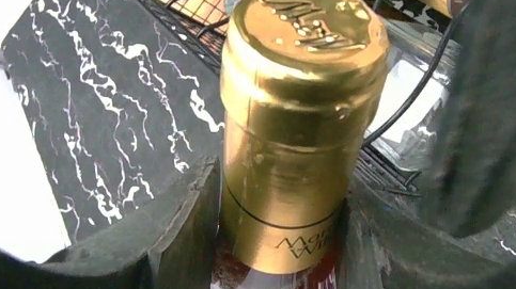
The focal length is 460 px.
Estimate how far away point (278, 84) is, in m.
0.070
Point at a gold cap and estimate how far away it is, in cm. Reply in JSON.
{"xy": [303, 69], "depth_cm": 6.9}
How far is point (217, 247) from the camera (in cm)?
12.1
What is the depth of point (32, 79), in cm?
58.1
